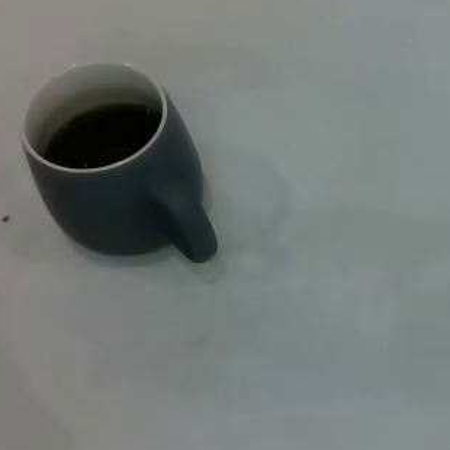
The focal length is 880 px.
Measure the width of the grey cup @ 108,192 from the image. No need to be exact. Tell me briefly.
0.09 m wide.

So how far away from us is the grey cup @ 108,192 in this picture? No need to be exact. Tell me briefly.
About 0.49 m.

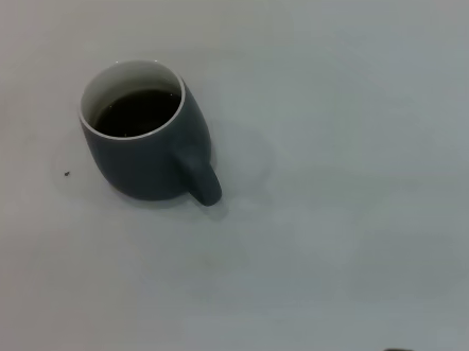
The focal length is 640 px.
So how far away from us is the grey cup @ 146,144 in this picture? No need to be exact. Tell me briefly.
About 0.49 m.

